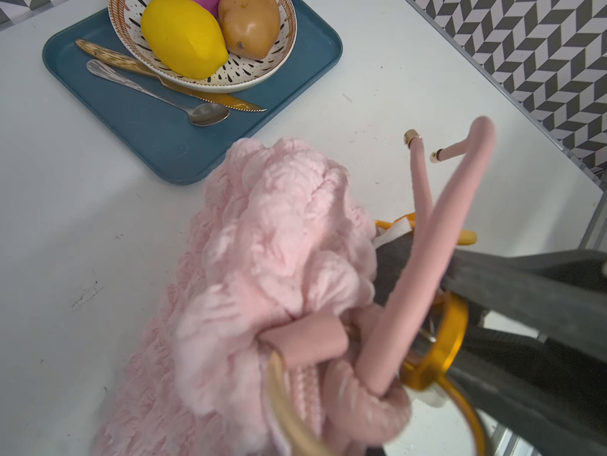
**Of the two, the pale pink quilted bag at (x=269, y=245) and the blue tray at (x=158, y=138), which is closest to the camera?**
The pale pink quilted bag is nearer.

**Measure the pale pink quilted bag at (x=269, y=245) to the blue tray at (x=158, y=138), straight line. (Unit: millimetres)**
Just about 285 mm.

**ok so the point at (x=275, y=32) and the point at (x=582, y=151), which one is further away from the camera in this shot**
The point at (x=582, y=151) is the farther one.

